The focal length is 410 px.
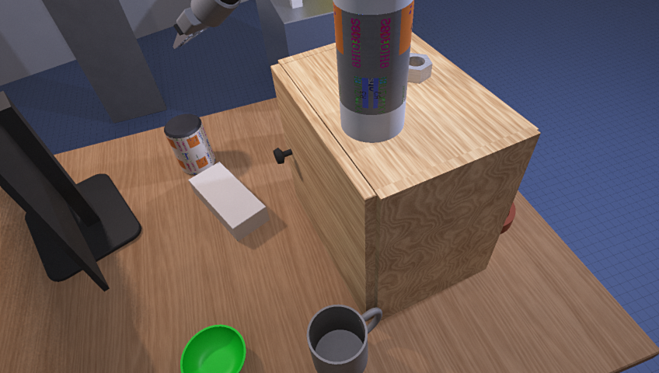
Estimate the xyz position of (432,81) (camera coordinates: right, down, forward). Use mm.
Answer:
(135, -137, 543)

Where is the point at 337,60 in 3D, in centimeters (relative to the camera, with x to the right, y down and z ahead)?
(0.8, -13.0, 42.6)

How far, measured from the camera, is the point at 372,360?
1.951ft

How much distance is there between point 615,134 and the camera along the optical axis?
1.99m

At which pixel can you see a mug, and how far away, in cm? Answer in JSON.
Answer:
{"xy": [340, 338], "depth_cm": 61.6}

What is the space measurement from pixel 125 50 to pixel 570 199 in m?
2.20

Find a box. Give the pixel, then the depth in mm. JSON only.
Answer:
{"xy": [229, 200], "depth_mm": 766}

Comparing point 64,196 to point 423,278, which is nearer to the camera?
point 423,278

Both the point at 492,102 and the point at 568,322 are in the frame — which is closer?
the point at 492,102

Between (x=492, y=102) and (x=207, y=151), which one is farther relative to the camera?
(x=207, y=151)

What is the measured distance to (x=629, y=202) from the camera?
1.72 metres

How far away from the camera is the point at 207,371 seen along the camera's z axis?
59.8 centimetres

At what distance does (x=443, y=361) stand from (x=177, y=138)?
0.60 metres

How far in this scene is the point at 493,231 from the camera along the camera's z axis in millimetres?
589

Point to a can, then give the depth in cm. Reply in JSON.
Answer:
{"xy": [190, 143], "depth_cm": 81.0}

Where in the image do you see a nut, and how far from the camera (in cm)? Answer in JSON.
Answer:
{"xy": [420, 71], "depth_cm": 52.8}

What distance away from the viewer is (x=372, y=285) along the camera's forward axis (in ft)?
1.83

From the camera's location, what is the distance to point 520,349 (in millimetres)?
591

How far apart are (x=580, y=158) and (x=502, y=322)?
1.59 m

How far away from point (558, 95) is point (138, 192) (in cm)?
218.1

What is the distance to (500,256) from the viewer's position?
0.69 meters
